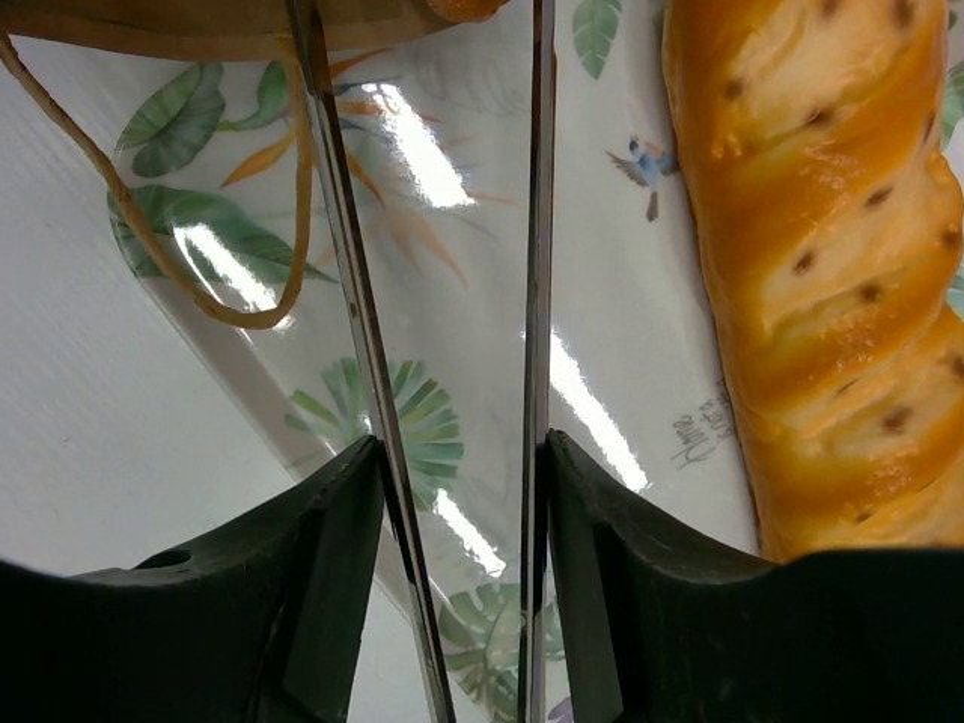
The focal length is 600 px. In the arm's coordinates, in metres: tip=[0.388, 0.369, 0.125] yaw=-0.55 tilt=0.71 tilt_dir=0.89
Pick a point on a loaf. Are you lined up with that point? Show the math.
Loaf: at (805, 101)
Where the gripper would land if it went straight down: (447, 377)
Error right in the image ≈ 0.105 m
Error up in the image ≈ 0.090 m
Image right, in the arm's axes = (cos(yaw), sin(yaw)) = (cos(-0.55), sin(-0.55)) = (0.853, -0.523)
Image up, in the arm's axes = (-sin(yaw), cos(yaw)) = (0.523, 0.853)
Move = error right * image right + error up * image up = 0.105 * (0.853, -0.523) + 0.090 * (0.523, 0.853) = (0.137, 0.022) m
Goal = tip + move = (0.388, 0.369) + (0.137, 0.022) = (0.525, 0.391) m
Length of the move = sqrt(0.137^2 + 0.022^2) = 0.139 m
Lined up (within 0.02 m)? 0.139 >= 0.02, so no
